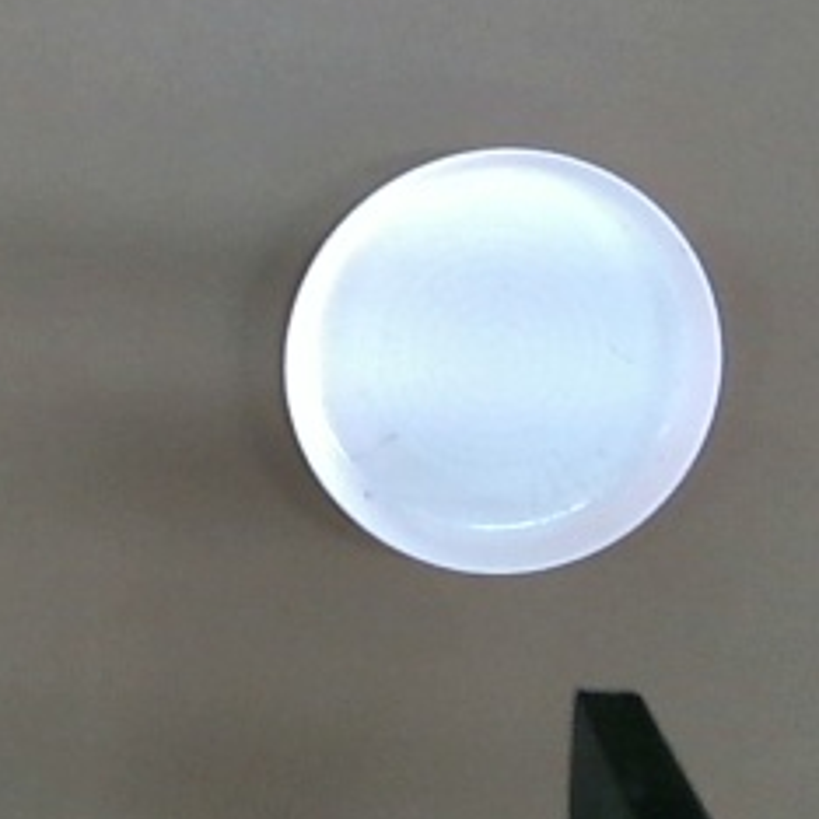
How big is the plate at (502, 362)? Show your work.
Actual span: about 18.5 cm
Edges: (285, 360), (719, 360)
Span in the image = 719 - 285 = 434 px
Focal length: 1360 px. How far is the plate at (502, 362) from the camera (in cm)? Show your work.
Distance = focal length * actual span / span in the image = 1360 * 18.5 / 434 = 58.0 cm
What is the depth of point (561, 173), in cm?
56.9
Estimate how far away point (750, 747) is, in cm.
61.8
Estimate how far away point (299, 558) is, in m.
0.607
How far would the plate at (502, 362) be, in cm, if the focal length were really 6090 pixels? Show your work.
Distance = focal length * actual span / span in the image = 6090 * 18.5 / 434 = 259.6 cm
